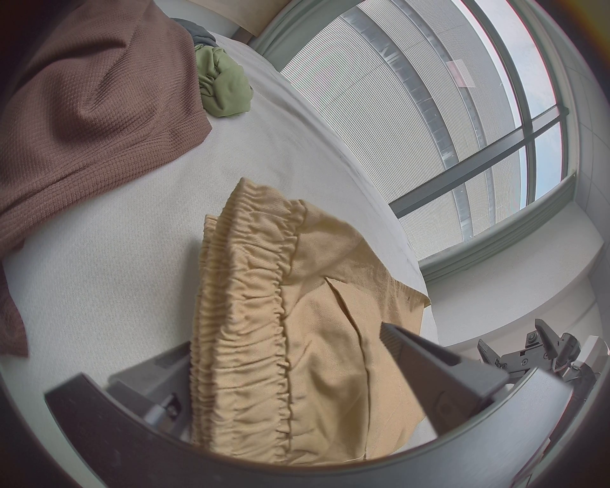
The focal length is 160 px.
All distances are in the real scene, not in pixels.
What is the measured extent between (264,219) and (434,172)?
1.60 m

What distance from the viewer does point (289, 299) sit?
7.3cm

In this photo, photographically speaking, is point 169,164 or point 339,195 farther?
point 339,195

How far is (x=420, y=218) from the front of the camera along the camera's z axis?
1.29 meters

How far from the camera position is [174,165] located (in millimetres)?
90

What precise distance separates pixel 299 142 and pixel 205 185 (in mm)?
227

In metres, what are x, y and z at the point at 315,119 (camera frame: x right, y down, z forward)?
(0.042, -0.497, 0.557)

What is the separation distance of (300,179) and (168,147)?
6.21 inches

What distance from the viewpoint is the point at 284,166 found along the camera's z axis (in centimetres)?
19.7

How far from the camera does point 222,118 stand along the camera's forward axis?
147mm

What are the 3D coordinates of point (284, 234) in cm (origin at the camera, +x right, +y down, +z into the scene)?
(-0.9, -0.4, 7.2)

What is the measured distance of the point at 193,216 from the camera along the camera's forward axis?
0.295 feet

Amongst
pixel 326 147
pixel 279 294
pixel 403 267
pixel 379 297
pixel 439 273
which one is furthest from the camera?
pixel 439 273

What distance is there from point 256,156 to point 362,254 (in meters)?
0.15

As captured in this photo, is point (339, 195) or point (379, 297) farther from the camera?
point (339, 195)

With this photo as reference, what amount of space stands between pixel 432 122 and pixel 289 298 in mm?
1472

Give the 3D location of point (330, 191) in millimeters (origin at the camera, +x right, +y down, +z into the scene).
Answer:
(44, -90, 272)

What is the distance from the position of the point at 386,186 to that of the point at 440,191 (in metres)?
0.46

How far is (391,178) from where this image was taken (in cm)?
118.7

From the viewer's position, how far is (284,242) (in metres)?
0.07

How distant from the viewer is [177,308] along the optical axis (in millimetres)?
64

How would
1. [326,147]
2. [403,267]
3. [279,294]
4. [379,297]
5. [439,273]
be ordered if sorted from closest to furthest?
[279,294] < [379,297] < [326,147] < [403,267] < [439,273]

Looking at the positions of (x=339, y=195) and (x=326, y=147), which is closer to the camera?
(x=339, y=195)
